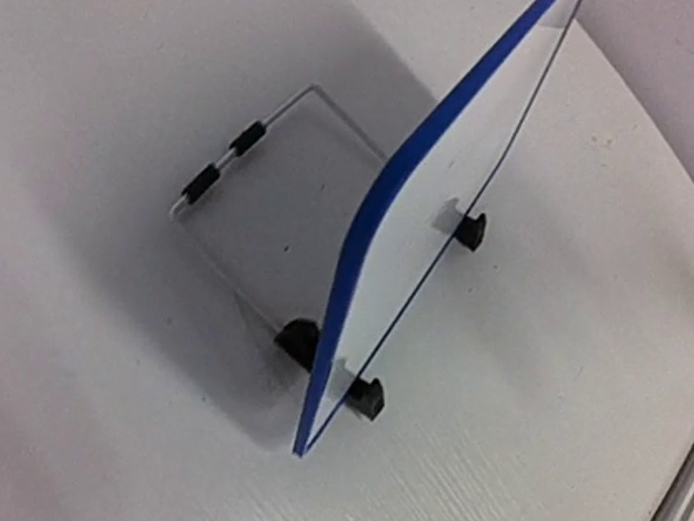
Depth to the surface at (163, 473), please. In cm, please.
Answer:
27.8 cm
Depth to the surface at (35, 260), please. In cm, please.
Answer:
29.2 cm
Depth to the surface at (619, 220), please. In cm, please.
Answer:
52.1 cm
